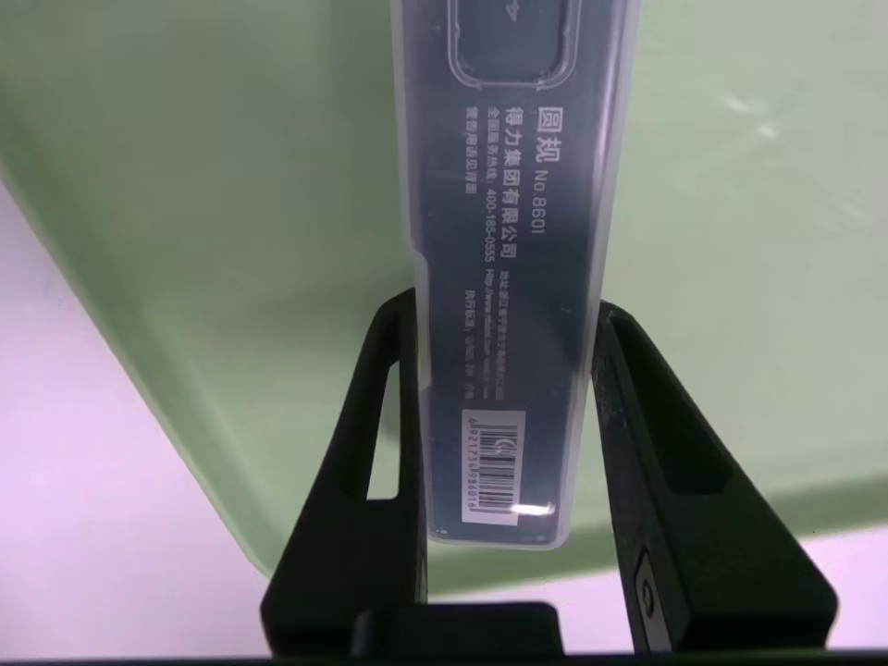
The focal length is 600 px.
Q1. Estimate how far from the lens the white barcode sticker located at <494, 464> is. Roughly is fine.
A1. 16 cm.

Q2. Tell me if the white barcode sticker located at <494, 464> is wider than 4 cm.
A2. No.

